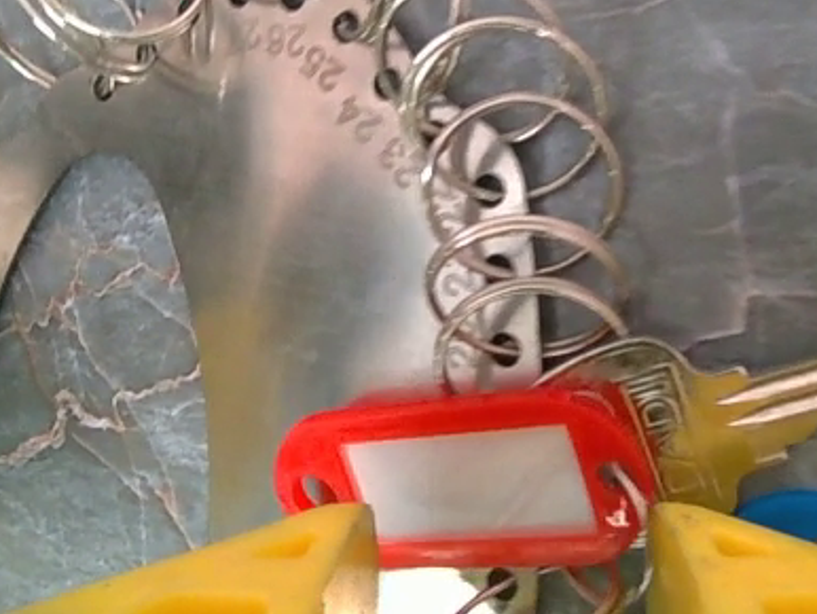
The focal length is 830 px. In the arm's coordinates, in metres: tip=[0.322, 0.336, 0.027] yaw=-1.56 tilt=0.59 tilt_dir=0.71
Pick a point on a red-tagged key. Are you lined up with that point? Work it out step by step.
Red-tagged key: pixel (481, 479)
Where the gripper would land: (519, 536)
Error right in the picture ≈ -0.004 m
Error up in the picture ≈ 0.006 m
Picture right, in the arm's axes = (cos(yaw), sin(yaw)) = (cos(-1.56), sin(-1.56)) = (0.011, -1.000)
Picture up, in the arm's axes = (-sin(yaw), cos(yaw)) = (1.000, 0.011)
Move = error right × picture right + error up × picture up = -0.004 × (0.011, -1.000) + 0.006 × (1.000, 0.011) = (0.006, 0.004) m
Goal = tip + move = (0.322, 0.336) + (0.006, 0.004) = (0.328, 0.340) m
Length of the move = √(0.006² + 0.004²) = 0.007 m
Lined up (within 0.02 m)? 0.007 < 0.02, so yes
